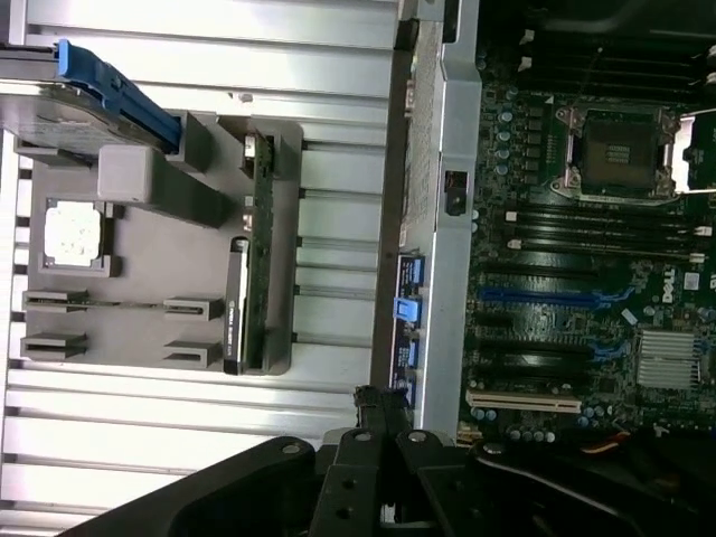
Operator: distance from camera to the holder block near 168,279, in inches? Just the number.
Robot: 14
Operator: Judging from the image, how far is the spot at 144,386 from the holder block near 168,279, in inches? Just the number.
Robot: 4
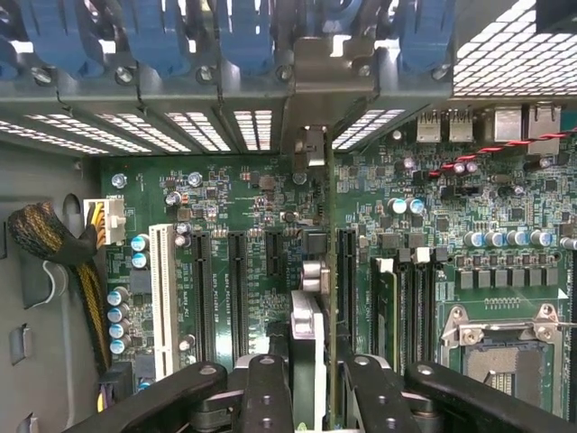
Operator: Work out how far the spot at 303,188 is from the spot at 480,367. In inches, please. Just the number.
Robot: 6
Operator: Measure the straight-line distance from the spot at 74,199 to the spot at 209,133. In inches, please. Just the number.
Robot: 4
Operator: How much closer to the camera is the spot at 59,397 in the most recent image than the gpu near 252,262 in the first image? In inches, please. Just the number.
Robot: 5
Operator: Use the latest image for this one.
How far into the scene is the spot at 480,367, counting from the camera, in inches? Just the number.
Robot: 8
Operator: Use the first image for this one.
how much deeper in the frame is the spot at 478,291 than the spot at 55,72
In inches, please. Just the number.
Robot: 5
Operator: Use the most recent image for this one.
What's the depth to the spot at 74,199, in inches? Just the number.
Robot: 7
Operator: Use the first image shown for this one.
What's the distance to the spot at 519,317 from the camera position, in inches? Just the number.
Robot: 14
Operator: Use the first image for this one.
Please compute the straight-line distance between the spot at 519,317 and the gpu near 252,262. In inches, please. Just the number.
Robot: 8
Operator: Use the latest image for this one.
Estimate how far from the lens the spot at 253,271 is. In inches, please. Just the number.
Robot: 8
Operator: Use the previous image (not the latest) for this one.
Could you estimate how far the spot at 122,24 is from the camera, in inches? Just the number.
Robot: 14
